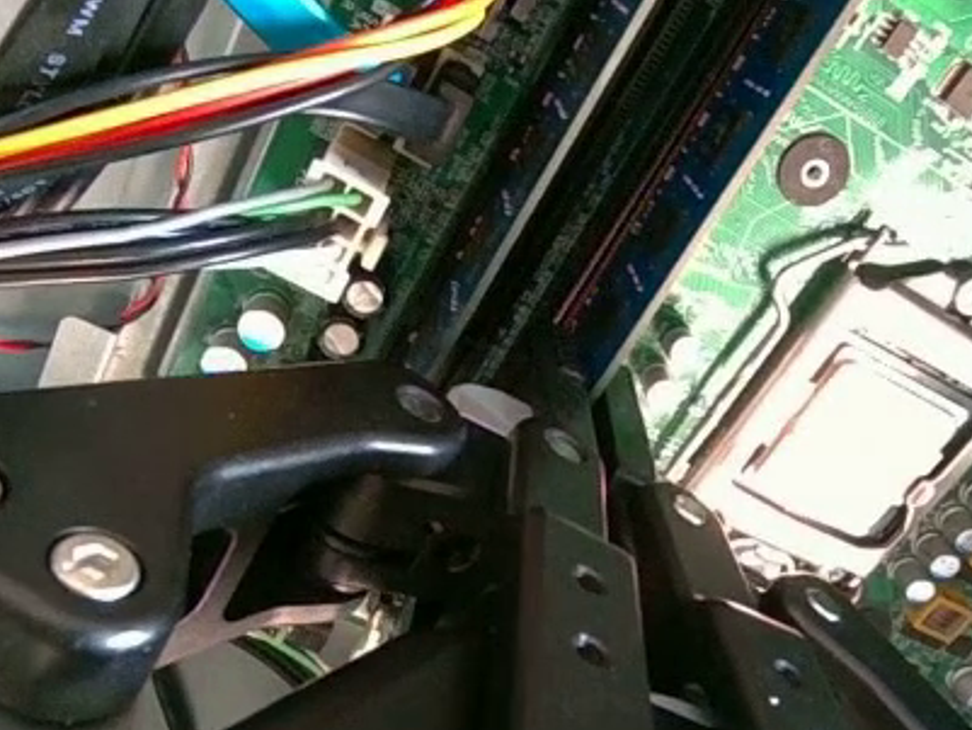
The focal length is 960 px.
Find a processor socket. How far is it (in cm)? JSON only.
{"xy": [873, 406], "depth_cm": 17.6}
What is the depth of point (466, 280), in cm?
14.8
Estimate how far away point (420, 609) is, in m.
0.112
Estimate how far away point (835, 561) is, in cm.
19.4
